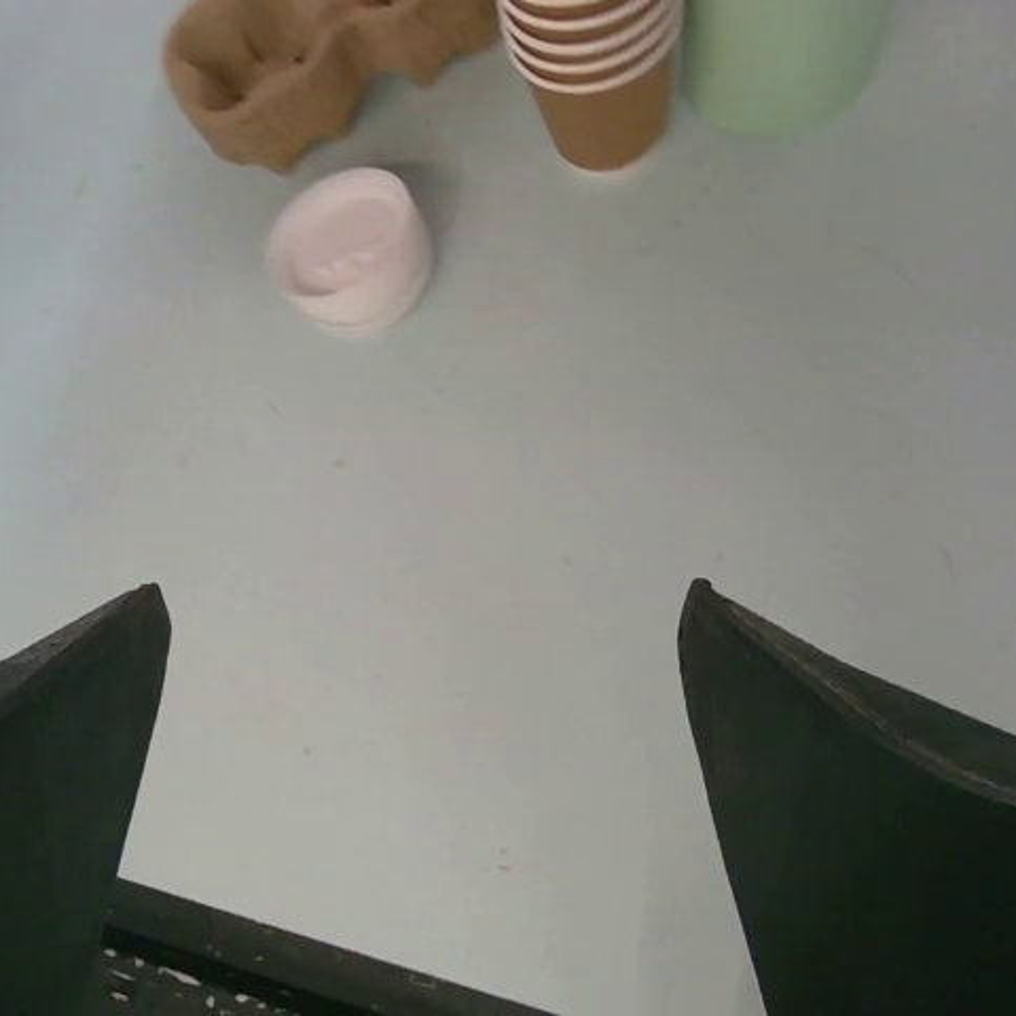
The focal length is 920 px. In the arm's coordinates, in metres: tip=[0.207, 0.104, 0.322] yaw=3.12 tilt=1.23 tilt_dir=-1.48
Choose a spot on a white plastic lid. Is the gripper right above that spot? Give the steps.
White plastic lid: pixel (350, 252)
Spot straight below the gripper: (621, 739)
Error right in the picture: about -0.131 m
Error up in the picture: about 0.273 m
Picture right, in the arm's axes = (cos(yaw), sin(yaw)) = (cos(3.12), sin(3.12)) = (-1.000, 0.022)
Picture up, in the arm's axes = (-sin(yaw), cos(yaw)) = (-0.022, -1.000)
Move = error right * picture right + error up * picture up = -0.131 * (-1.000, 0.022) + 0.273 * (-0.022, -1.000) = (0.125, -0.276) m
New position = tip + move = (0.207, 0.104) + (0.125, -0.276) = (0.332, -0.172) m
Distance to move = sqrt(0.125^2 + (-0.276)^2) = 0.303 m
Lined up (within 0.02 m)? 0.303 >= 0.02, so no
